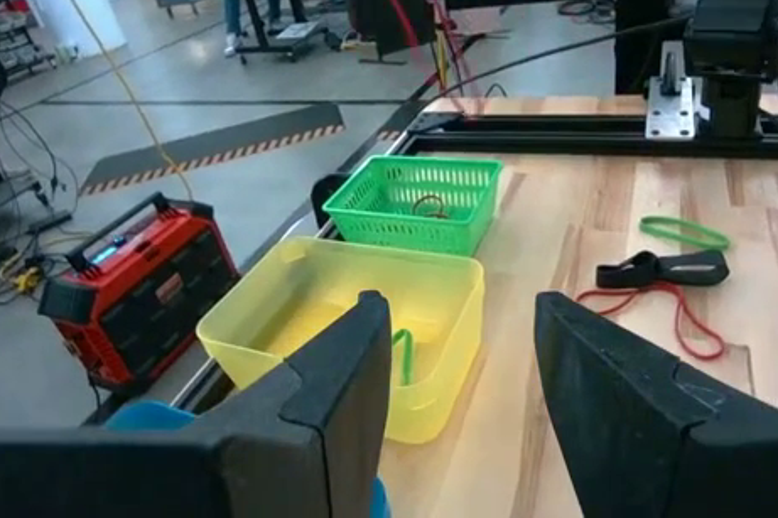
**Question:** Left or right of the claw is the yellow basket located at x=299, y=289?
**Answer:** Left for the yellow basket located at x=299, y=289.

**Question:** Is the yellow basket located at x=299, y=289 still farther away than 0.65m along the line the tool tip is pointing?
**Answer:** no

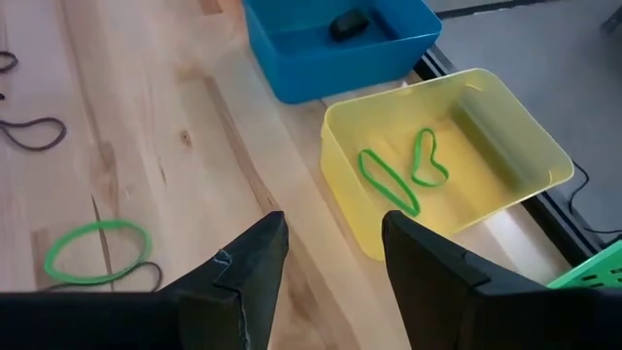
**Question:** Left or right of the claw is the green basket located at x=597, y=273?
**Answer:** Right for the green basket located at x=597, y=273.

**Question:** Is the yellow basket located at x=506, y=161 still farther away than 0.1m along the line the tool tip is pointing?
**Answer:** yes

